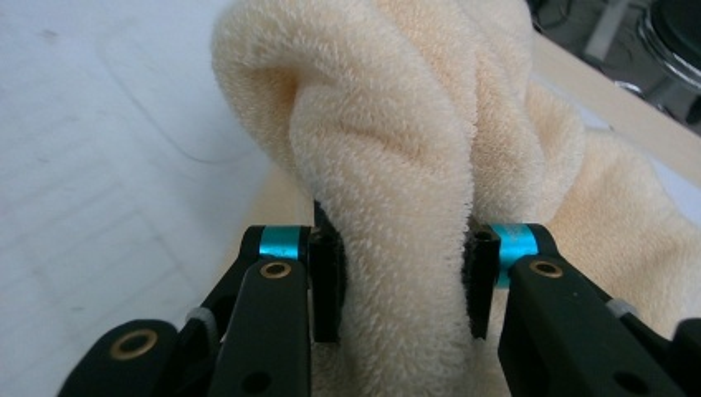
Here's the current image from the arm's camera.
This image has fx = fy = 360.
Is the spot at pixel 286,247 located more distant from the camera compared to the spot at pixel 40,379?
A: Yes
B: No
B

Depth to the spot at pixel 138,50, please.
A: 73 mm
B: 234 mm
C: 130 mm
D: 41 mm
B

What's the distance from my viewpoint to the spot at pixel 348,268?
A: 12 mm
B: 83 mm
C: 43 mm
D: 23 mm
B

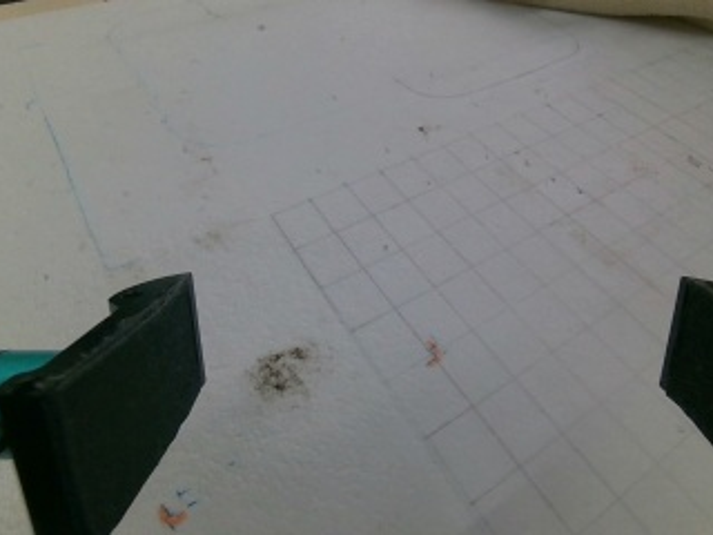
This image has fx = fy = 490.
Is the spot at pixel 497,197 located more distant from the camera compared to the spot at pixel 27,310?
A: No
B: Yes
B

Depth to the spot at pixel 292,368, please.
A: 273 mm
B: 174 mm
B

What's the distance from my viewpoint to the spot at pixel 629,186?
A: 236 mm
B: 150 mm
A

